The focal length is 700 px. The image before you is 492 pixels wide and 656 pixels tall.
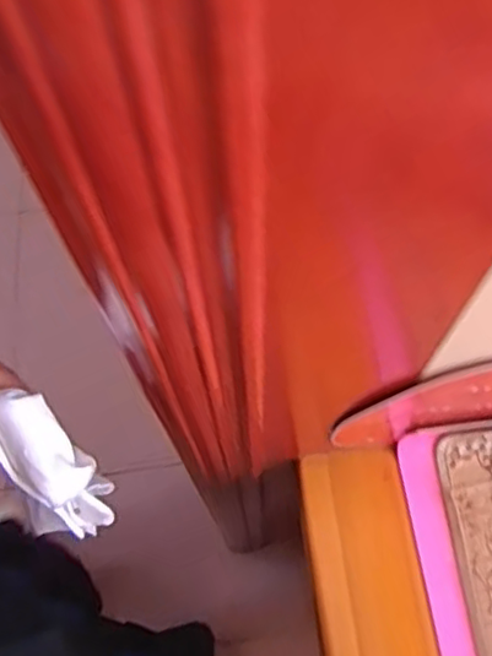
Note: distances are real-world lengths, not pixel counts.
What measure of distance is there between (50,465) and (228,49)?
1.008 feet

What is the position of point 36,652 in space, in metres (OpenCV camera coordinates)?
(-0.121, 0.187, 0.463)

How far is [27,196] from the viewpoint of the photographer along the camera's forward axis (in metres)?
1.696

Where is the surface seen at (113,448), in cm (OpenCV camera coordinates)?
(-26.0, 23.0, 148.9)

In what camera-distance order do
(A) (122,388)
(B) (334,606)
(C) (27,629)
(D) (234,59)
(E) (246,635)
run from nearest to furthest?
(D) (234,59) < (C) (27,629) < (B) (334,606) < (E) (246,635) < (A) (122,388)

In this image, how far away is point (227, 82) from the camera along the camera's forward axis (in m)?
0.154

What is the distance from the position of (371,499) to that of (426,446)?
0.065m

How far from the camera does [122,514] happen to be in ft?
4.702

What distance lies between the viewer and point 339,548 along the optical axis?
62.3cm

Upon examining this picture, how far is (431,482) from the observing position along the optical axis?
2.049 ft

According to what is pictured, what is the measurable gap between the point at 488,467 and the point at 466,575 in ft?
0.292

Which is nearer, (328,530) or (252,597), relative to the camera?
(328,530)

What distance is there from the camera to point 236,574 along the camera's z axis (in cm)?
138.1

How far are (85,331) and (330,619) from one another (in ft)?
3.760

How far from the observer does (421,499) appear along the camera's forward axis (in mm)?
624

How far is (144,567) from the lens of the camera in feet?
4.643

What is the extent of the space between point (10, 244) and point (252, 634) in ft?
3.338

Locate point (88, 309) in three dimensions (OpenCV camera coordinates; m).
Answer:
(-0.349, -0.049, 1.629)

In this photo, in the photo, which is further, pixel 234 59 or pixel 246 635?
pixel 246 635

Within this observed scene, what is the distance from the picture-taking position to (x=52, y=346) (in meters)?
1.664

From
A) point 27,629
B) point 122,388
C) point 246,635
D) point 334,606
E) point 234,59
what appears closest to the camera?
point 234,59

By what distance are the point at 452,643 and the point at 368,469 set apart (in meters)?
0.146
